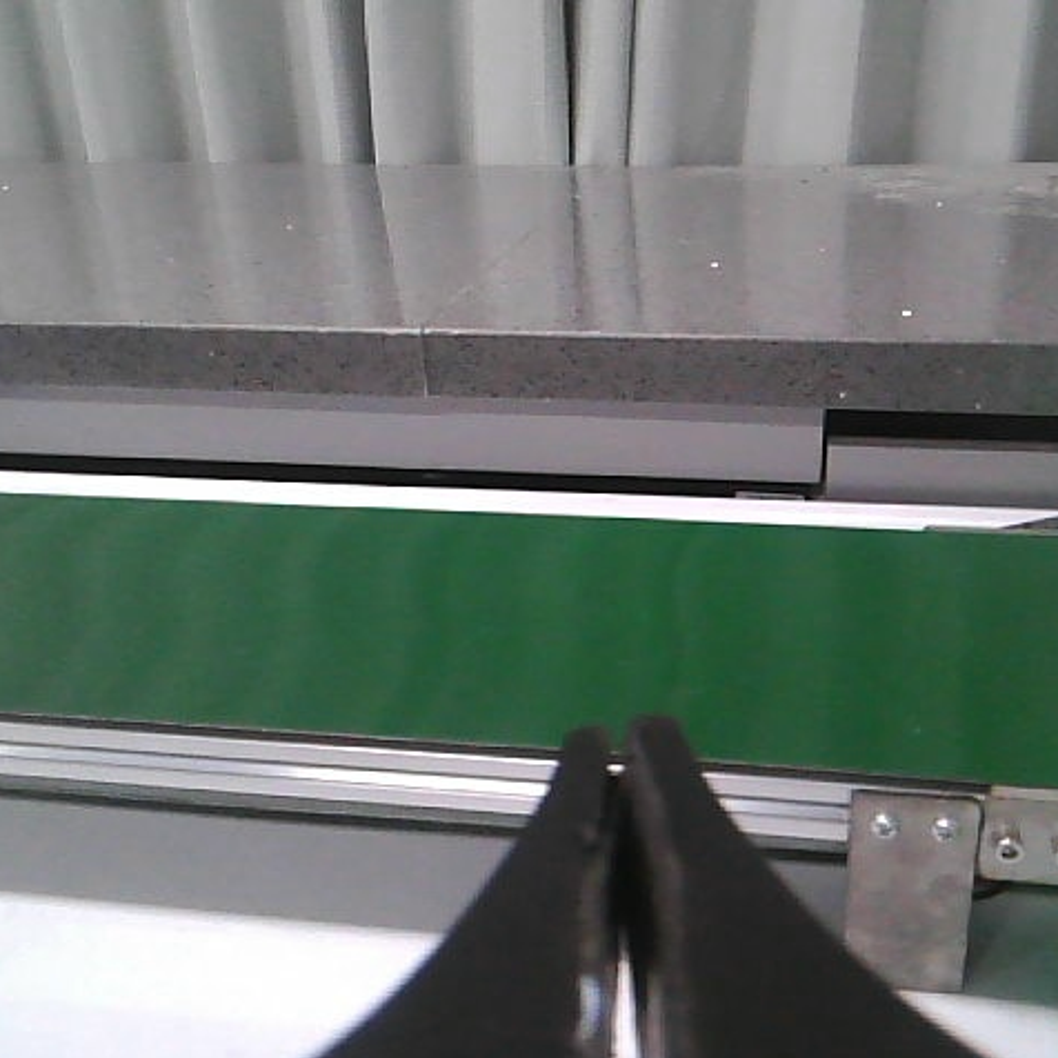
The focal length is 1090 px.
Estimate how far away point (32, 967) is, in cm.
33.5
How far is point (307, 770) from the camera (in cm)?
32.2
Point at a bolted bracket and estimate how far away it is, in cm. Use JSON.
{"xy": [912, 839], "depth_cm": 29.7}
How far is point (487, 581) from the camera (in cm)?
40.0
